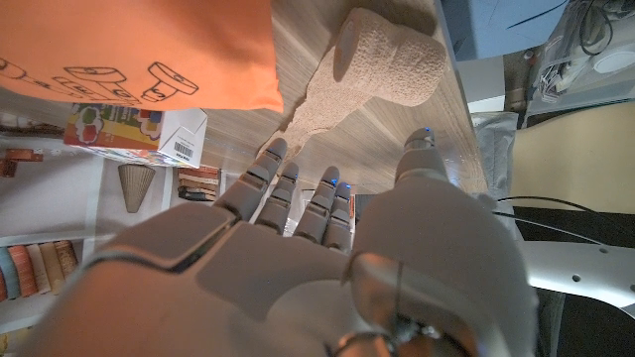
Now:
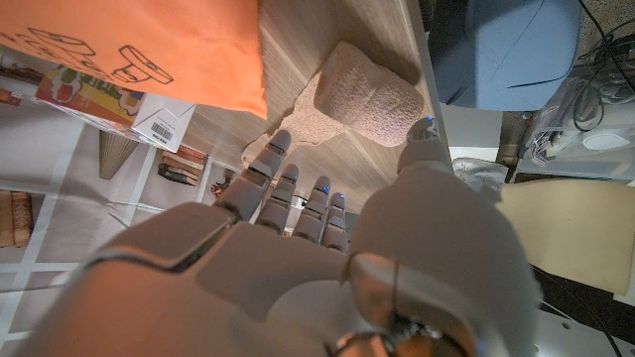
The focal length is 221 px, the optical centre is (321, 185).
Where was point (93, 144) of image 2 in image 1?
[115, 182]
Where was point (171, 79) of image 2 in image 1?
[196, 88]
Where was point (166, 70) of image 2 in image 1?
[191, 80]
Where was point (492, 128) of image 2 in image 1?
[495, 76]
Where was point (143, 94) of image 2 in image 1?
[162, 116]
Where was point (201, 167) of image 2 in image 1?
[217, 181]
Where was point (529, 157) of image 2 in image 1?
[538, 97]
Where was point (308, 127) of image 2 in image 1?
[320, 112]
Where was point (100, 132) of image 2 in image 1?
[119, 169]
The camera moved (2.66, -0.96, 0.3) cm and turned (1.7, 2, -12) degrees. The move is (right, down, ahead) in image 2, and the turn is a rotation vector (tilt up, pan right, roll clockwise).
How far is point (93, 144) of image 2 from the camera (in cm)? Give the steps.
Same point in image 1: (115, 182)
Lens distortion: small
Corrected for the turn = (115, 182) rotated by (-1.7, -2, 12) degrees = (105, 144)
Parallax in x = 105 − 93 = 12 px
Pixels from centre = 105 − 321 = -216 px
Depth = (focal length × move right − pixels from centre × move ahead) / parallax = (221 × 2.66 − (-216) × 0.3) / 12 = (587.86 − (-64.8)) / 12 = 652.66 / 12 = 54.4 cm
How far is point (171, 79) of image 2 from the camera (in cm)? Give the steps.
Same point in image 1: (196, 88)
Lens distortion: small, but non-square pixels can throw off triangulation
Depth by eye ≈ 16.5 cm
